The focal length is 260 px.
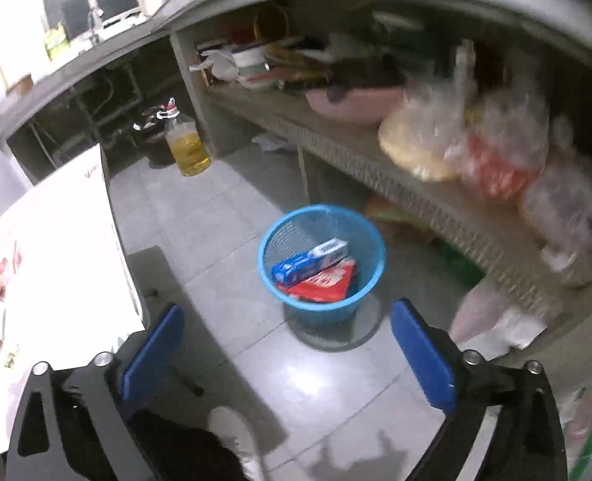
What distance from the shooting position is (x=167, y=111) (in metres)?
0.914

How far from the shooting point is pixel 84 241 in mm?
237

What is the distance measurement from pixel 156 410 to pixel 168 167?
115.2 centimetres

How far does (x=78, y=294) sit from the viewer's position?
0.614 ft

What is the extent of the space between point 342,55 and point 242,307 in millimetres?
747

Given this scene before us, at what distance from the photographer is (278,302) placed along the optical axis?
2.233ft

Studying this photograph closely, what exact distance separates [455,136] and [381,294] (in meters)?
0.448

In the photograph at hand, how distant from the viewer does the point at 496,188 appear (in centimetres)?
29.1

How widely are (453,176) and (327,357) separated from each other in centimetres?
46.9

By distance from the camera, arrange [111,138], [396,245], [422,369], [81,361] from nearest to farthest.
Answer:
1. [422,369]
2. [81,361]
3. [396,245]
4. [111,138]

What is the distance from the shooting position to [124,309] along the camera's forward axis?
173 mm

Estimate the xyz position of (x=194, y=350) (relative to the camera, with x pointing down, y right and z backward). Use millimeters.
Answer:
(296, -268, -613)

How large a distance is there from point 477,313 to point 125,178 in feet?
5.558

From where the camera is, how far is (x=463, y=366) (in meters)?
0.065

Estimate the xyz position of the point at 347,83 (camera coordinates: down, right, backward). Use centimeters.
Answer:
(-28.9, 9.9, -41.3)

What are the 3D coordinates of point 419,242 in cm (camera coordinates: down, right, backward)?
(0.7, 35.4, -69.1)

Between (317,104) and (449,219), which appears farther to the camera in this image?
(317,104)

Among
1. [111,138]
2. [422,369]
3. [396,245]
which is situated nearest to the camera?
[422,369]

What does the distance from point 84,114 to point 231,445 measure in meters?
1.655

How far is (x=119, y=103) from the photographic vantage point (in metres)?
1.077

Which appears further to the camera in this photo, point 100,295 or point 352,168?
point 352,168

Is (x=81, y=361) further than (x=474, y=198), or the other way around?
(x=474, y=198)

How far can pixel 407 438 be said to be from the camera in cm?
41.0
